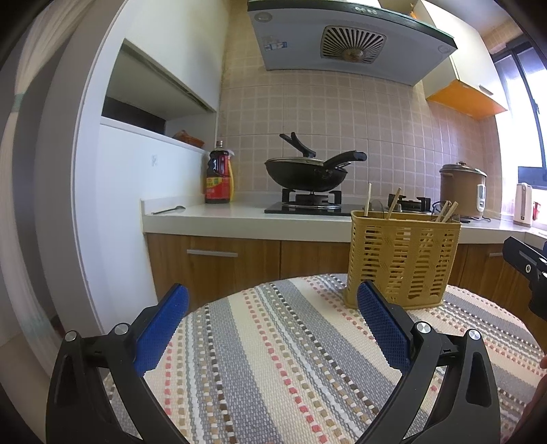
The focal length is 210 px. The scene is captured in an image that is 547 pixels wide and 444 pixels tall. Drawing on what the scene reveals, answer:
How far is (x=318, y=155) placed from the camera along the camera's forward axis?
100.7 cm

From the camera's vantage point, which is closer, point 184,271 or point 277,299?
point 277,299

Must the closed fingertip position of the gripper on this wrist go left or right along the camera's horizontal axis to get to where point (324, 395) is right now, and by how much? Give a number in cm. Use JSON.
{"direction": "right", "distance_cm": 5.0}

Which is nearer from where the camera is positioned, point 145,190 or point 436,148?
point 145,190

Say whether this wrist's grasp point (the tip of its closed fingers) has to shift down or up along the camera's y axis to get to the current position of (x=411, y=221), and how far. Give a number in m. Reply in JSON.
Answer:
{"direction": "up", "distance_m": 0.042}

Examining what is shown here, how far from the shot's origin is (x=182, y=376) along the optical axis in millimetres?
169

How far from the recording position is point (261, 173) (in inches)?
41.56

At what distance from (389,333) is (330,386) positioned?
14.7cm

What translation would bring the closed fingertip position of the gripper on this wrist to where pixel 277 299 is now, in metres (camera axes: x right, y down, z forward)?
(0.007, 0.088, 0.209)

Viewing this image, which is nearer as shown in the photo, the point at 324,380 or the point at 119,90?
the point at 324,380

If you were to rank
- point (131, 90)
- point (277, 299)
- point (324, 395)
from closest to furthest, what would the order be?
point (324, 395) < point (277, 299) < point (131, 90)

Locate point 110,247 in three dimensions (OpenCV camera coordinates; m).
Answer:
(-0.395, 0.052, 0.399)

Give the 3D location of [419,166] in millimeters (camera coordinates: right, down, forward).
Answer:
(827, -336, 942)

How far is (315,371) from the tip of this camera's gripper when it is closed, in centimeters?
14.1

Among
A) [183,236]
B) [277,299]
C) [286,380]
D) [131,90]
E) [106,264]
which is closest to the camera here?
[286,380]

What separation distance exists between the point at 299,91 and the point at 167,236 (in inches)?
37.89

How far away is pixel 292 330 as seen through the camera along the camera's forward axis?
259 millimetres

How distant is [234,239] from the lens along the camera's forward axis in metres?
0.512

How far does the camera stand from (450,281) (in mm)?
468

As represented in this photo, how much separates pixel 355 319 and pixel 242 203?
30.85 inches

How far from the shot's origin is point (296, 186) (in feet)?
2.329

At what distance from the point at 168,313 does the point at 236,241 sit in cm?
43.0

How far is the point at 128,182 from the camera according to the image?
455 mm

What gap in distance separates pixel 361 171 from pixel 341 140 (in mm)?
192

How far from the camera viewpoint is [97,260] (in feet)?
1.151

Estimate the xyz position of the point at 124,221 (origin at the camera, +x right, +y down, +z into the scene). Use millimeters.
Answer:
(-388, -12, 450)

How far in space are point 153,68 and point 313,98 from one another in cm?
79.4
